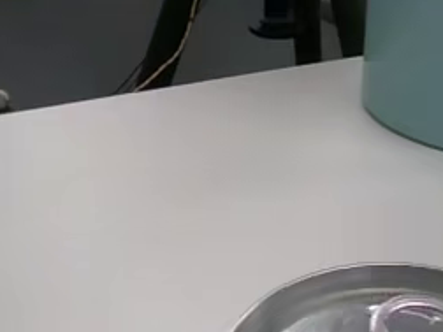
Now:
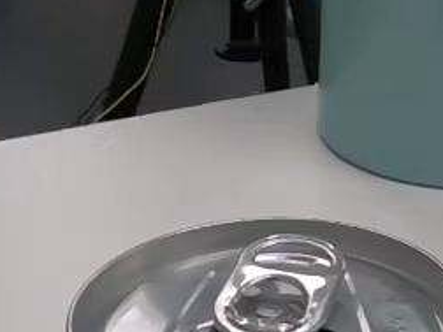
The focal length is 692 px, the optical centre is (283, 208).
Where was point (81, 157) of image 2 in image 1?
[125, 125]
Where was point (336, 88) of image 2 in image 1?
[383, 60]
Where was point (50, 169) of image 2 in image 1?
[94, 136]
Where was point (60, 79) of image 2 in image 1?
[87, 61]
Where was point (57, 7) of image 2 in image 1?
out of view
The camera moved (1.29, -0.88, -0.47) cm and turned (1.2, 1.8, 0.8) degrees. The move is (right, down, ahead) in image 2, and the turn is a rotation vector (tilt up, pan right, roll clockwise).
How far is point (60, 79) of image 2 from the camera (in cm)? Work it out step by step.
Match in image 1: (87, 61)
Lens distortion: small
With the camera's turn undone = (87, 61) rotated by (-1.2, -1.8, -0.8) degrees = (62, 78)
Parallax in x = 62 − 60 = 2 px, too small to triangulate
Depth by eye ≈ 286.2 cm
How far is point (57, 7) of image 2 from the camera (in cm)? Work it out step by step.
Match in image 1: out of view, so can't triangulate
Depth by eye ≈ 384.3 cm
